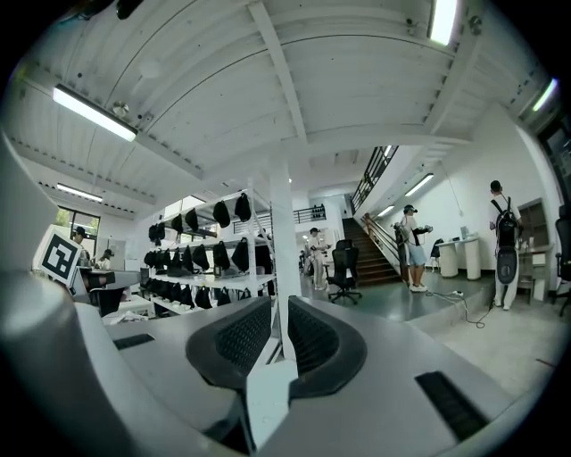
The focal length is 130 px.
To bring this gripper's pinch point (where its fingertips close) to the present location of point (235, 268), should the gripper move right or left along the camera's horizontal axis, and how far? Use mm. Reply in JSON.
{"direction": "left", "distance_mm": 584}

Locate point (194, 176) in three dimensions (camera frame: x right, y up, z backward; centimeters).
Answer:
(-150.1, 91.6, -196.4)

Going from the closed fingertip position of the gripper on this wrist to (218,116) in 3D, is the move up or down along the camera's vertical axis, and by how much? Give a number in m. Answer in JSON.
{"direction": "up", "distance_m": 1.418}

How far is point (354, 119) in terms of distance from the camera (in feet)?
4.485

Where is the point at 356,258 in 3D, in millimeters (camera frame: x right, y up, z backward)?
(1282, -496, -2187)

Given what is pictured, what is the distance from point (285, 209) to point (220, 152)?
141.1 cm

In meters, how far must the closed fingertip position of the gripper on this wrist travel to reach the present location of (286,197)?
1.572

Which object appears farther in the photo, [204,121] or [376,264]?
[376,264]

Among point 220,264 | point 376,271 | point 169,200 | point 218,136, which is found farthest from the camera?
point 376,271

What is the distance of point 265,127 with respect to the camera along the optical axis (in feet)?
4.966

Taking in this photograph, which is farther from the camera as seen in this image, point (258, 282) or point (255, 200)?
point (255, 200)

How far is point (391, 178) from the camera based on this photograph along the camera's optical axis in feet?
8.733

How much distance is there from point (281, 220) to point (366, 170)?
4.442 m

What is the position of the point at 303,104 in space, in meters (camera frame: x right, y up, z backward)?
(0.233, 1.448, -1.221)

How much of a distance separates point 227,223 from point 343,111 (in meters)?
1.895

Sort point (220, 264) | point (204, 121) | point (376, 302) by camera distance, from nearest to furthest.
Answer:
point (220, 264) < point (204, 121) < point (376, 302)

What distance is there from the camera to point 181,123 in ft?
3.873

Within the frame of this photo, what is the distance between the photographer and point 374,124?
4.596ft

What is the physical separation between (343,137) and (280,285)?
2.053 m

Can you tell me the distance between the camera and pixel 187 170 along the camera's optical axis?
71.55 inches

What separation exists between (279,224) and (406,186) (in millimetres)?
3885

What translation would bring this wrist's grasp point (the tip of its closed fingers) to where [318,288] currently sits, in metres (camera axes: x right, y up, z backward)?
(0.923, -1.465, -3.179)

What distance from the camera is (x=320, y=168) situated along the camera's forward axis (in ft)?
19.958

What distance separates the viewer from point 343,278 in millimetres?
2116

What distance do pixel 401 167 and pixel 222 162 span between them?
348.9 cm

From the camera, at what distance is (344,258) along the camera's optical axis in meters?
2.138

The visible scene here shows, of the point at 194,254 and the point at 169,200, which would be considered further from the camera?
the point at 169,200
